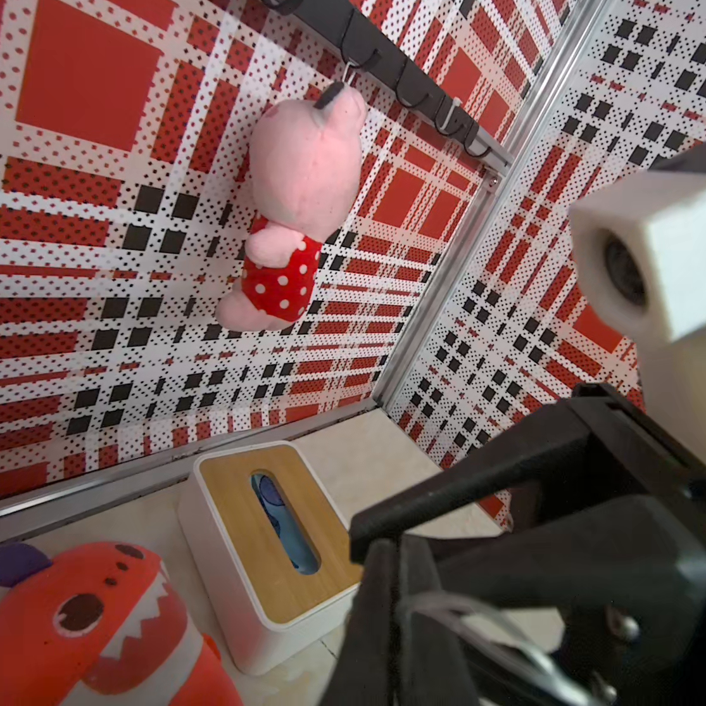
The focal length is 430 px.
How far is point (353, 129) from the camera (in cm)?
32.3
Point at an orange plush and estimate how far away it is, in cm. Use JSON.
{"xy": [90, 636], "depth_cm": 24.7}
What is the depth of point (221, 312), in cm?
35.3
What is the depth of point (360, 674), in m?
0.061
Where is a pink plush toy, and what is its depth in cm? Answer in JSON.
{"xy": [306, 156], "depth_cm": 30.8}
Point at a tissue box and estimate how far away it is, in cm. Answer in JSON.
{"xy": [281, 606], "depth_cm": 34.9}
